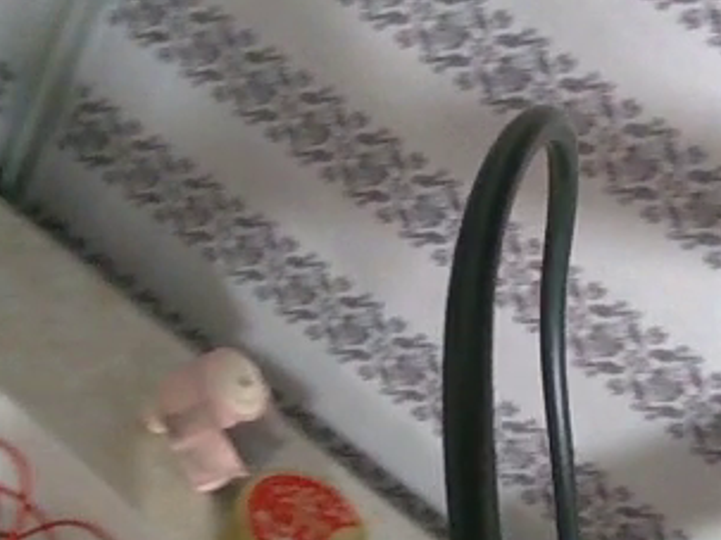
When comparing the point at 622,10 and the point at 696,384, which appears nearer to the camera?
the point at 622,10

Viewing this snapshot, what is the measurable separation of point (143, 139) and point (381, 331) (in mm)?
278

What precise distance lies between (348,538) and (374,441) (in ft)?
0.627

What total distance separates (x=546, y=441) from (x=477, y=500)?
745 mm

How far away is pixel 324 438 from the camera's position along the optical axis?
877 mm

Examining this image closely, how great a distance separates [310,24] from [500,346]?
30.7cm

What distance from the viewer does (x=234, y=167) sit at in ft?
2.770

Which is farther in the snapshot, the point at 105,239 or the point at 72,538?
the point at 105,239

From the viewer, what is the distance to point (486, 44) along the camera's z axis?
716 mm

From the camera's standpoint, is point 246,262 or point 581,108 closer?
point 581,108

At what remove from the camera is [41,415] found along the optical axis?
69.0cm

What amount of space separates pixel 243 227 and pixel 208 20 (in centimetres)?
18.0

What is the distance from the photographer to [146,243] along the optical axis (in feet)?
2.971

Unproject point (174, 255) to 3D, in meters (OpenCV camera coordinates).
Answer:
(-0.168, -0.013, 0.896)

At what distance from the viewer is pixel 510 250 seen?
75.2 centimetres

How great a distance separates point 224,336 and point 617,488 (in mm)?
382

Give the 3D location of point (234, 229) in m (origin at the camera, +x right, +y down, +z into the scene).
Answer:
(-0.110, -0.036, 0.861)

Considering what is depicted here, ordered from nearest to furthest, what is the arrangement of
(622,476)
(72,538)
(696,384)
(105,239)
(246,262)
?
(72,538) < (696,384) < (622,476) < (246,262) < (105,239)

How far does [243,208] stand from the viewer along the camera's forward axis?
850 mm

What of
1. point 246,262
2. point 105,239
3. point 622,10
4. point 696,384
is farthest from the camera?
point 105,239

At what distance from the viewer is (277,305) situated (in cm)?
86.2

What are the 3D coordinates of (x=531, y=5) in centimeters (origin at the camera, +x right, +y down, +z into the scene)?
(12.9, -19.9, 69.2)

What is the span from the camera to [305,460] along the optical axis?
779mm
